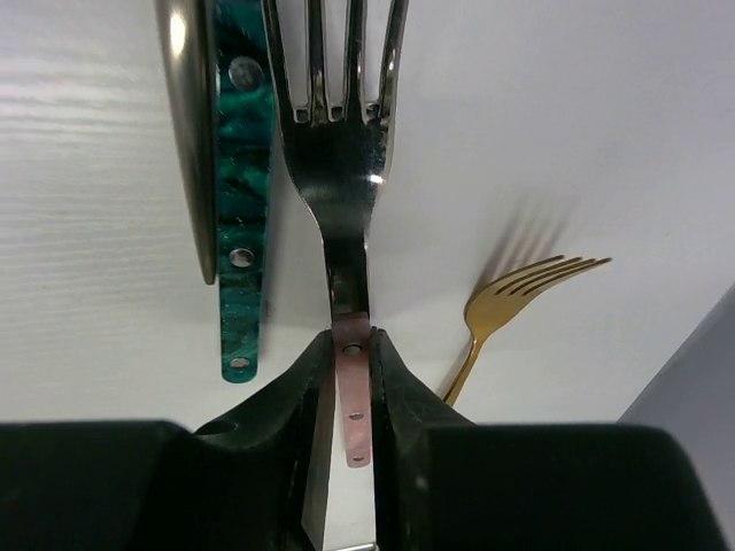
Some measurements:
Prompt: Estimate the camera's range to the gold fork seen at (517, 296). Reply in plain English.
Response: 164 mm.

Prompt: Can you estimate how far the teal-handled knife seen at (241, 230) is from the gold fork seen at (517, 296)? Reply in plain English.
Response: 102 mm

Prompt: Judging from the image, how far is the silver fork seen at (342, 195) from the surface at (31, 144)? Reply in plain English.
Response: The distance is about 68 mm.

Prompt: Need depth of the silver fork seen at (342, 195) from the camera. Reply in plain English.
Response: It's roughly 107 mm from the lens.

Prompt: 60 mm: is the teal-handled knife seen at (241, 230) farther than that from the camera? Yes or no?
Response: yes

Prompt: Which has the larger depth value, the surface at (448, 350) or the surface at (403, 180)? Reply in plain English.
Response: The surface at (448, 350) is farther.

